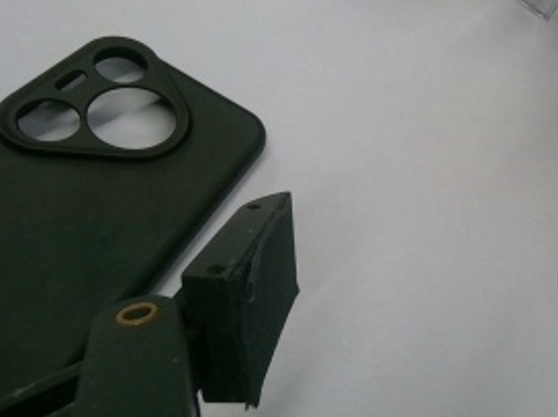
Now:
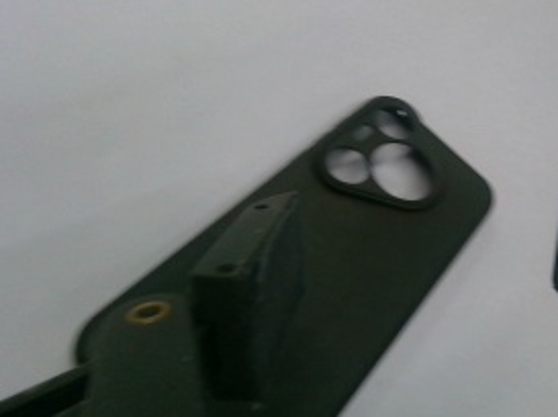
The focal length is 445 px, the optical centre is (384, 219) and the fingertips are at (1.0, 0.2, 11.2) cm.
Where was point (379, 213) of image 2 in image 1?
[97, 169]
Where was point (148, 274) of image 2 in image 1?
out of view
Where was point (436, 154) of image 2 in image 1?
[178, 91]
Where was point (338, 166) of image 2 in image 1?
[34, 124]
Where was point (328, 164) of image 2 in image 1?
[18, 124]
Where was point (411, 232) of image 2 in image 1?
[148, 182]
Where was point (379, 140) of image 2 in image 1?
[95, 87]
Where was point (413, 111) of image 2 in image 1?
[145, 47]
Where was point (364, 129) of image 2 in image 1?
[73, 78]
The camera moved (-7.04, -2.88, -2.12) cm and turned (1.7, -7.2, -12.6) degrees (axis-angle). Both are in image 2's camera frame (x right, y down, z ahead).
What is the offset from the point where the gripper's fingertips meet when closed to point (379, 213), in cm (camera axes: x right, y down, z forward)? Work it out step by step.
Same point in image 1: (97, 169)
Lens distortion: small
Corrected for the turn = (97, 169) rotated by (-1.7, 7.2, 12.6) degrees = (186, 134)
Disparity in x = 186 − 379 = -193 px
Pixels from centre = 186 − 384 = -198 px
Depth = (focal length × move right − pixels from centre × move ahead) ÷ disparity = (445 × (-7.04) − (-198) × (-2.12)) ÷ (-193) = (-3132.8 − 419.76) ÷ (-193) = -3552.56 ÷ (-193) = 18.4 cm
Right of the camera = (x − centre x) × depth ÷ focal length = (379 − 384) × 18.4 ÷ 445 = -0.2 cm
Down from the camera = (y − centre y) × depth ÷ focal length = (213 − 219) × 18.4 ÷ 445 = -0.2 cm
From the fingertips = (right, down, depth) − fingertips = (-0.2, -0.2, 18.4) − (1.0, 0.2, 11.2) = (-1.2, -0.4, 7.2) cm
Between the fingers? no
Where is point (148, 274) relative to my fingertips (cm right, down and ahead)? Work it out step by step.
Same point in image 1: out of view, so can't triangulate
Depth by eye ≈ 14.3 cm
Right of the camera = (x − centre x) × depth ÷ focal length = (148 − 384) × 14.3 ÷ 445 = -7.6 cm
Down from the camera = (y − centre y) × depth ÷ focal length = (274 − 219) × 14.3 ÷ 445 = 1.8 cm
From the fingertips = (right, down, depth) − fingertips = (-7.6, 1.8, 14.3) − (1.0, 0.2, 11.2) = (-8.6, 1.6, 3.1) cm
Between the fingers? no
